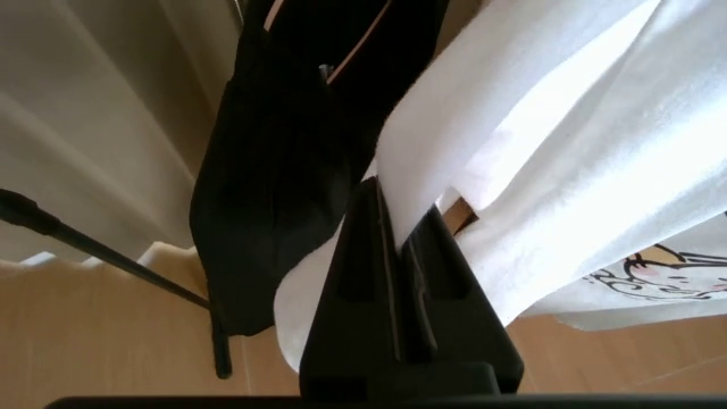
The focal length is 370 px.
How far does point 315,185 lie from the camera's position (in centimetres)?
32.4

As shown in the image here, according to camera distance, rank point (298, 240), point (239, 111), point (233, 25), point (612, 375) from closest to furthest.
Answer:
point (239, 111), point (298, 240), point (233, 25), point (612, 375)

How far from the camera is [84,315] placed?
1.177m

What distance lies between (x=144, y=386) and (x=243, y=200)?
1.128 m

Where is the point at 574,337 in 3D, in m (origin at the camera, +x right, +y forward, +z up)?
(0.670, 1.142, -0.418)

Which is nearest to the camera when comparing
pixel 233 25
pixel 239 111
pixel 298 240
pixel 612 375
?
pixel 239 111

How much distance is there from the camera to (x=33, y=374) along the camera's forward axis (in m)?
1.103

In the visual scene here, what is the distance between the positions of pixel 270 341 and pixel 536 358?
82.2cm

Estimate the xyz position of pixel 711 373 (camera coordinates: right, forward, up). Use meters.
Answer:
(1.051, 1.094, -0.504)

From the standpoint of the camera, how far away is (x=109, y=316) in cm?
117.6

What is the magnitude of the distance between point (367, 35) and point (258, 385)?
1071 mm

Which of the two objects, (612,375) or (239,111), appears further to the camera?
(612,375)

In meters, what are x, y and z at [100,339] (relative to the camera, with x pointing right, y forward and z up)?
(-0.815, 1.147, -0.423)

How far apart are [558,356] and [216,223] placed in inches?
47.19

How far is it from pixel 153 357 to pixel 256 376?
0.327 m

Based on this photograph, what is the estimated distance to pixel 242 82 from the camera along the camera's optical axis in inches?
9.12

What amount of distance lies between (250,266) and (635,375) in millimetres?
1286

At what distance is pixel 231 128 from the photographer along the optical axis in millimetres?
244

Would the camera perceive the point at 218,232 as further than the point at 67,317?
No

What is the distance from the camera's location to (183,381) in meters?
1.102

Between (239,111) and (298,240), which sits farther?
(298,240)

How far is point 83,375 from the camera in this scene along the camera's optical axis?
43.45 inches

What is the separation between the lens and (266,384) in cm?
109.4
